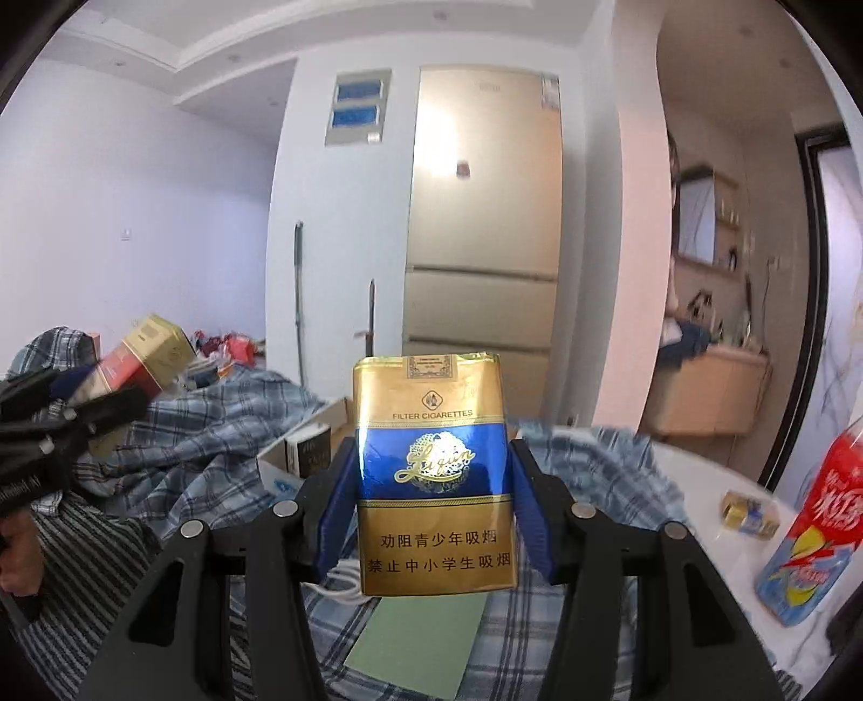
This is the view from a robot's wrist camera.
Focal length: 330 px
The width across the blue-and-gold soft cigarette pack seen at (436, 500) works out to five centimetres.
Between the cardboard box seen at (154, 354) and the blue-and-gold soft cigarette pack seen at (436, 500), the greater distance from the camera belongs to the cardboard box.
